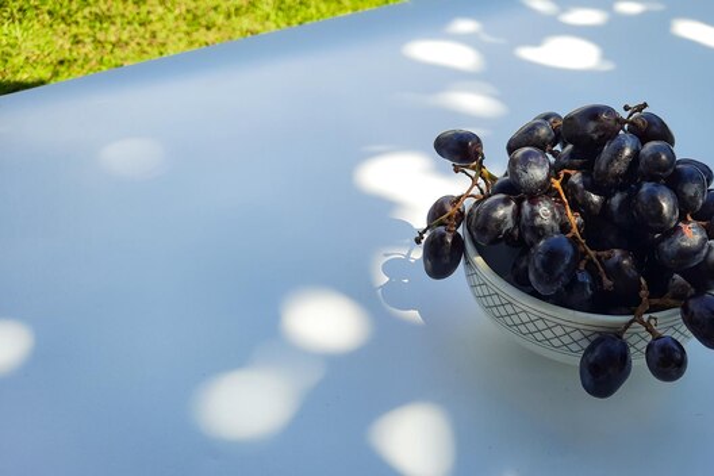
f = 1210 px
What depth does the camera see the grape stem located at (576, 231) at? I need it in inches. roughly 18.4 inches
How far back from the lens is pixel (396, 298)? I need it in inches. roughly 22.0 inches
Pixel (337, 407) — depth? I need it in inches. roughly 19.8 inches
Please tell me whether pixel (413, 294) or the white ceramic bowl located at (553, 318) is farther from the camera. pixel (413, 294)
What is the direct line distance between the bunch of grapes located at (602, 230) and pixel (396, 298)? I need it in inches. roughly 4.6 inches
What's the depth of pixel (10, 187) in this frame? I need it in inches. roughly 24.9 inches
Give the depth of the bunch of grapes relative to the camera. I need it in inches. roughly 19.0 inches
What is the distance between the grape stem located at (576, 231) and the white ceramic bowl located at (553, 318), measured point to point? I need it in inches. roughly 1.4 inches
